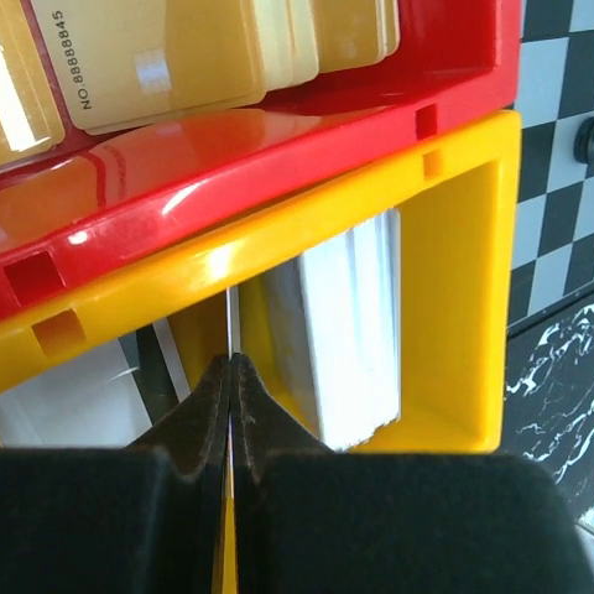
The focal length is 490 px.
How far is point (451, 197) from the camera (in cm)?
14.4
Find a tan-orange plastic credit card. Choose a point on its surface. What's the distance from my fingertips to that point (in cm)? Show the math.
Where the fingertips would meet: at (231, 366), depth ≈ 14.9 cm
Tan-orange plastic credit card: at (134, 61), depth ≈ 13.1 cm
Forward = object depth − fingertip depth = 13.1 − 14.9 = -1.8 cm
Right of the fingertips ≈ -2.6 cm
Down from the fingertips ≈ -8.5 cm
Straight-line distance = √(forward² + right² + down²) = √((-1.8)² + (-2.6)² + (-8.5)²) = 9.1 cm
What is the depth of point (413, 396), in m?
0.195
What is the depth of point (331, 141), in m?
0.101
